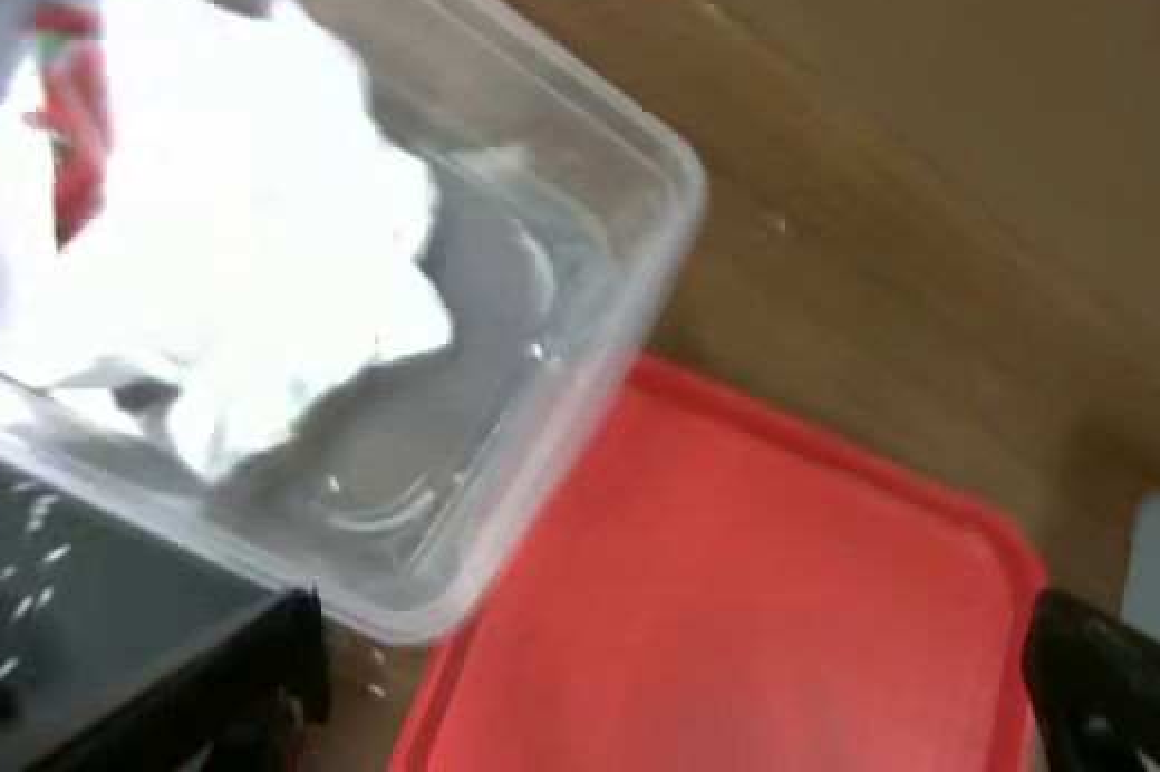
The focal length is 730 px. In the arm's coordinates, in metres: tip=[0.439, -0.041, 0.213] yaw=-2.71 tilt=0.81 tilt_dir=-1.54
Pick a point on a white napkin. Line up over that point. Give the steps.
White napkin: at (253, 226)
Spot straight below the gripper: (467, 590)
Error right in the image ≈ -0.092 m
Error up in the image ≈ 0.128 m
Image right, in the arm's axes = (cos(yaw), sin(yaw)) = (cos(-2.71), sin(-2.71)) = (-0.908, -0.418)
Image up, in the arm's axes = (-sin(yaw), cos(yaw)) = (0.418, -0.908)
Move = error right * image right + error up * image up = -0.092 * (-0.908, -0.418) + 0.128 * (0.418, -0.908) = (0.137, -0.078) m
New position = tip + move = (0.439, -0.041) + (0.137, -0.078) = (0.576, -0.119) m
Length of the move = sqrt(0.137^2 + (-0.078)^2) = 0.158 m
Already lined up (within 0.02 m)? 0.158 >= 0.02, so no
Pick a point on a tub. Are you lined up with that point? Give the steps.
Tub: at (601, 259)
Spot straight below the gripper: (467, 590)
Error right in the image ≈ 0.045 m
Error up in the image ≈ 0.146 m
Image right, in the arm's axes = (cos(yaw), sin(yaw)) = (cos(-2.71), sin(-2.71)) = (-0.908, -0.418)
Image up, in the arm's axes = (-sin(yaw), cos(yaw)) = (0.418, -0.908)
Move = error right * image right + error up * image up = 0.045 * (-0.908, -0.418) + 0.146 * (0.418, -0.908) = (0.020, -0.151) m
New position = tip + move = (0.439, -0.041) + (0.020, -0.151) = (0.459, -0.192) m
Length of the move = sqrt(0.020^2 + (-0.151)^2) = 0.152 m
Lined up (within 0.02 m)? 0.152 >= 0.02, so no
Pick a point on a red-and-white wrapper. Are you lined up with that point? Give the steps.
Red-and-white wrapper: at (61, 105)
Spot straight below the gripper: (467, 590)
Error right in the image ≈ -0.157 m
Error up in the image ≈ 0.164 m
Image right, in the arm's axes = (cos(yaw), sin(yaw)) = (cos(-2.71), sin(-2.71)) = (-0.908, -0.418)
Image up, in the arm's axes = (-sin(yaw), cos(yaw)) = (0.418, -0.908)
Move = error right * image right + error up * image up = -0.157 * (-0.908, -0.418) + 0.164 * (0.418, -0.908) = (0.211, -0.083) m
New position = tip + move = (0.439, -0.041) + (0.211, -0.083) = (0.650, -0.124) m
Length of the move = sqrt(0.211^2 + (-0.083)^2) = 0.227 m
Lined up (within 0.02 m)? 0.227 >= 0.02, so no
